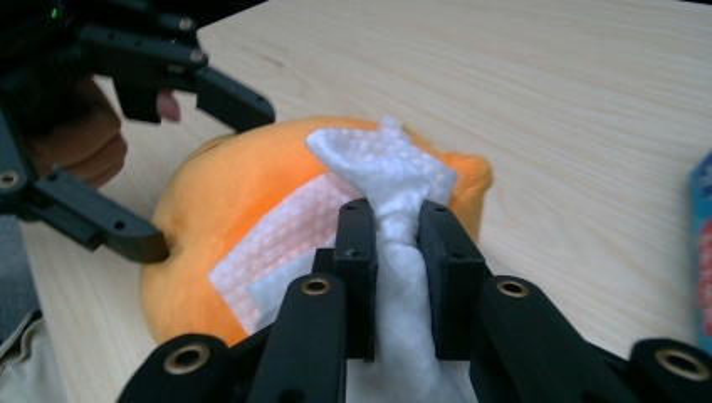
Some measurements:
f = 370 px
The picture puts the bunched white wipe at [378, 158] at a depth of 11.1 centimetres.
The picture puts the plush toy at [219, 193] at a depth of 12.6 centimetres.
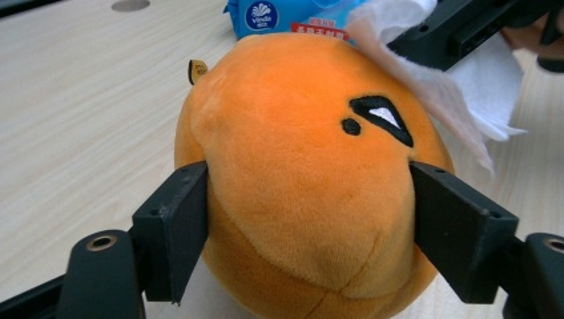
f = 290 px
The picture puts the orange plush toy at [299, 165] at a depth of 7.5 centimetres.
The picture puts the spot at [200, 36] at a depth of 33.0 centimetres.
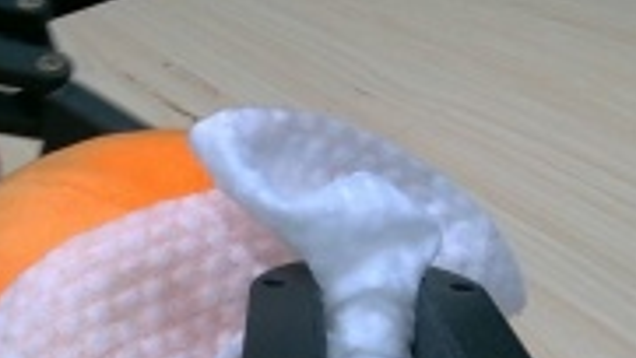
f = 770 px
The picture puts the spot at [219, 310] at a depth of 11.1 centimetres.
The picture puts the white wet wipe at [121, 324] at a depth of 10.2 centimetres.
